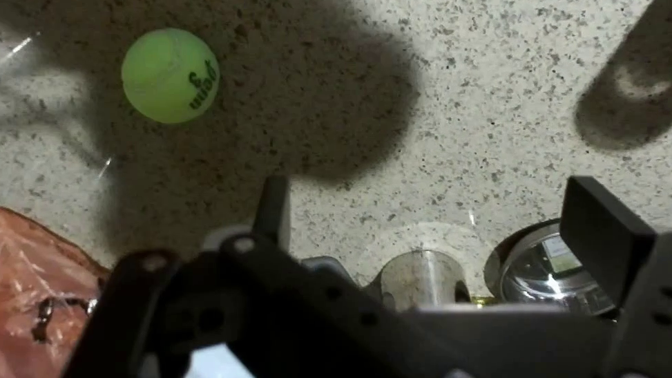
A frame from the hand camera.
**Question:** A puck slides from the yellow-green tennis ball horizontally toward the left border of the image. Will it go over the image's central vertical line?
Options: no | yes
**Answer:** no

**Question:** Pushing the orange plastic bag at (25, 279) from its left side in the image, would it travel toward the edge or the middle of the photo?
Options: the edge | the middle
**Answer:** the middle

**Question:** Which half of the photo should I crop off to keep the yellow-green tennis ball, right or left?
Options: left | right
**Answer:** right

